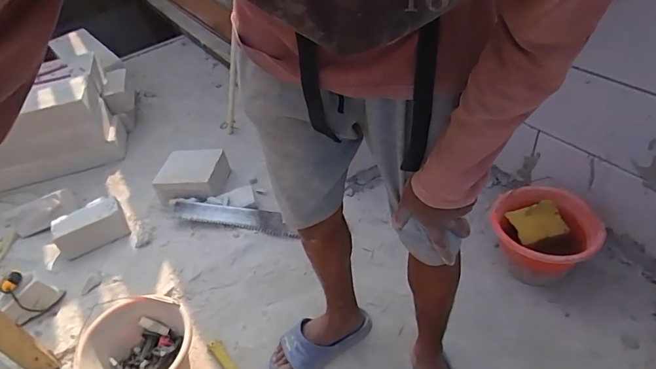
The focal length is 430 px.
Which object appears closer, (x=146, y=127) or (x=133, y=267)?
(x=133, y=267)

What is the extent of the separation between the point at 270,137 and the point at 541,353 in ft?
2.51

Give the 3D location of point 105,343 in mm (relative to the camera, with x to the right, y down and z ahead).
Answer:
(-499, 357, 960)

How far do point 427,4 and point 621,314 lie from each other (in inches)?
40.41

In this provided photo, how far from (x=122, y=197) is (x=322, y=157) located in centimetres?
108.4

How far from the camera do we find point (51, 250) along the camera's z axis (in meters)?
1.35

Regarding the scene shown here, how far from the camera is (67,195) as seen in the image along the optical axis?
56.09 inches

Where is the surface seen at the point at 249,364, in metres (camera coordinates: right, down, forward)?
(-0.184, 0.424, 1.008)

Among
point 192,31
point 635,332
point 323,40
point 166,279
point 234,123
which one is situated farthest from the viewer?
point 192,31

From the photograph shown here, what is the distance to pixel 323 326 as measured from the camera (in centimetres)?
97.9

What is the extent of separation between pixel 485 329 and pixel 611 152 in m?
0.50

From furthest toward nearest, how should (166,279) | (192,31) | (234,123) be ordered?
(192,31) > (234,123) > (166,279)

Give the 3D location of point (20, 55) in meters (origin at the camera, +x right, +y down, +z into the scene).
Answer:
(-0.212, -0.089, 0.296)

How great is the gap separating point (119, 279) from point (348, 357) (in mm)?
686

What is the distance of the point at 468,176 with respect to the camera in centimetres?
53.1

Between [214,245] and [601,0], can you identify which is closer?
[601,0]

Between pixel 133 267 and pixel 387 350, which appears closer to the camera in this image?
pixel 387 350

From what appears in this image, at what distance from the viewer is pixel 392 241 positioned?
122.5cm

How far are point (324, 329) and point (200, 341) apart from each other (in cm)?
32.5

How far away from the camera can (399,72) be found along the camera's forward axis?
50.5 centimetres

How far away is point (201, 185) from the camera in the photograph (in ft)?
4.51

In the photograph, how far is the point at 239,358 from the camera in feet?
3.36

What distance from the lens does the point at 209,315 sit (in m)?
1.11
